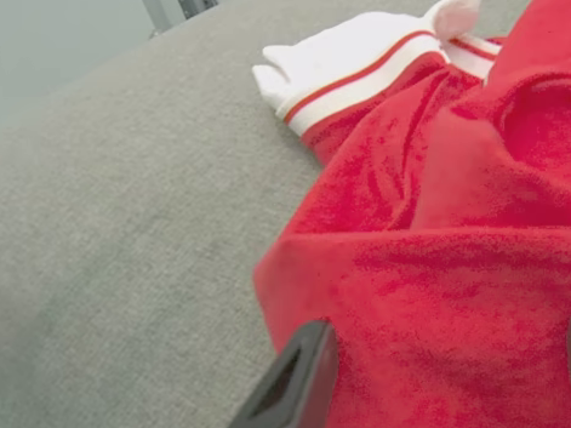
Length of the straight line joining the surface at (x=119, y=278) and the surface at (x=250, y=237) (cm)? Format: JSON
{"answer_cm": 6.1}
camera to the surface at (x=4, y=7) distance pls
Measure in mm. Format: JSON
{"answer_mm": 912}
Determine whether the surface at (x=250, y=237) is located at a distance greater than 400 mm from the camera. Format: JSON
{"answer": false}
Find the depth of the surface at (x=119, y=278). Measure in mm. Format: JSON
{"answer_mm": 275}
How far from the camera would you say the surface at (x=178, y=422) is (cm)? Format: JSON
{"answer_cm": 20.7}
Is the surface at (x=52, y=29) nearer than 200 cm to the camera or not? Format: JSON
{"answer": true}
